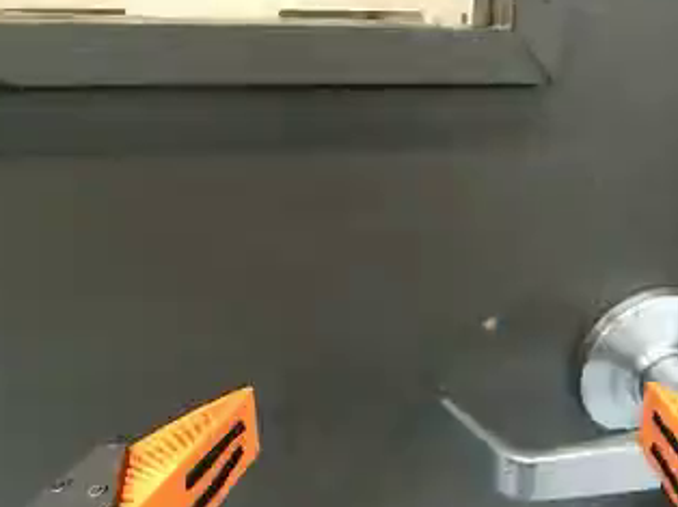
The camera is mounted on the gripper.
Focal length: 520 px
- Which sits in front relative to the camera, the surface at (195, 296) or the surface at (566, 74)?
a: the surface at (195, 296)
b: the surface at (566, 74)
- b
- The surface at (452, 7) is how far from the camera?
a: 4.4 in
b: 16.2 in
c: 8.5 in
- c
- How far is the surface at (22, 307) from me, looking through this camera?
a: 19.7 in
b: 9.4 in
- b
